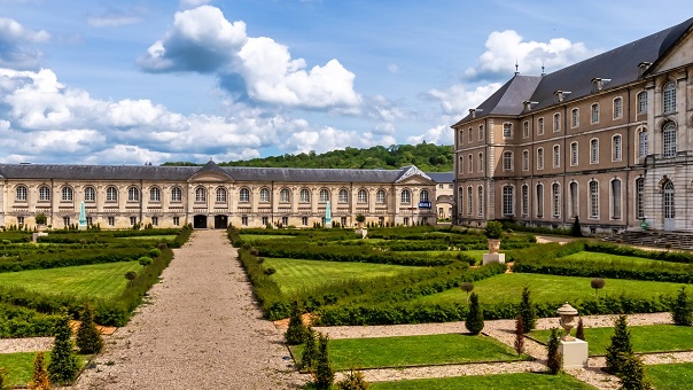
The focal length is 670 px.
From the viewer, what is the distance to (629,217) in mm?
48587

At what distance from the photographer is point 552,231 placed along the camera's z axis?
5698 centimetres

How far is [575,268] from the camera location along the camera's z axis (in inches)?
1074

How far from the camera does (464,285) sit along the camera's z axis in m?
18.9

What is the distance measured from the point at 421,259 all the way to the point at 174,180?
5104cm

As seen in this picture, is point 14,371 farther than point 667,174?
No

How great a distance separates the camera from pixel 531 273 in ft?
93.9

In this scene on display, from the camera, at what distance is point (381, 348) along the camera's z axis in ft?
50.6

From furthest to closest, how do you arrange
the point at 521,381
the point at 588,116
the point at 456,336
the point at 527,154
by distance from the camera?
the point at 527,154 > the point at 588,116 > the point at 456,336 > the point at 521,381

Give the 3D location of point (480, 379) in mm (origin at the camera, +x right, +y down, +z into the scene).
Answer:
(2535, 3480, 12580)

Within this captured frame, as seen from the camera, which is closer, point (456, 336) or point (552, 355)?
point (552, 355)

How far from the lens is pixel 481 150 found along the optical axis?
69.3m

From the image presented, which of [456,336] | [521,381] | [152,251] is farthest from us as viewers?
[152,251]

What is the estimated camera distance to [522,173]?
217ft

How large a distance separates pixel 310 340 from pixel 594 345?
6563 mm

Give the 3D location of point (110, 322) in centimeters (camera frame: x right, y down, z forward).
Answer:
(-624, 342, 1883)

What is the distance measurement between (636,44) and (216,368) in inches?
1959

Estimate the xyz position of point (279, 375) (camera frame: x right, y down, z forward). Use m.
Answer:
(-1.27, 3.51, 13.36)

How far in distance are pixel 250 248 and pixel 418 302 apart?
20048mm

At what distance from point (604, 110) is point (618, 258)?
899 inches

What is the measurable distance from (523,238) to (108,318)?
32.3m

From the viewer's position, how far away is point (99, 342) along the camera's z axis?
1595 cm
